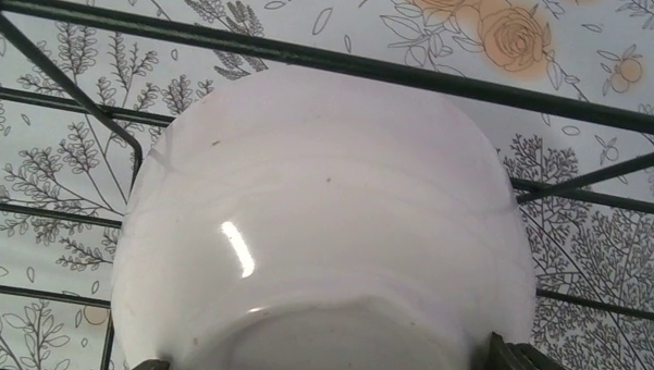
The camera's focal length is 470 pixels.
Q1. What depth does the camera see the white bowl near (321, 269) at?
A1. 0.081 metres

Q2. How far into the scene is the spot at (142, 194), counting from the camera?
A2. 0.101 metres

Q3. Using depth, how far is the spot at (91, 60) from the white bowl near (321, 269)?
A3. 0.147 metres

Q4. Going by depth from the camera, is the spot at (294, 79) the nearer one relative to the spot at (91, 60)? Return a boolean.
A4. True

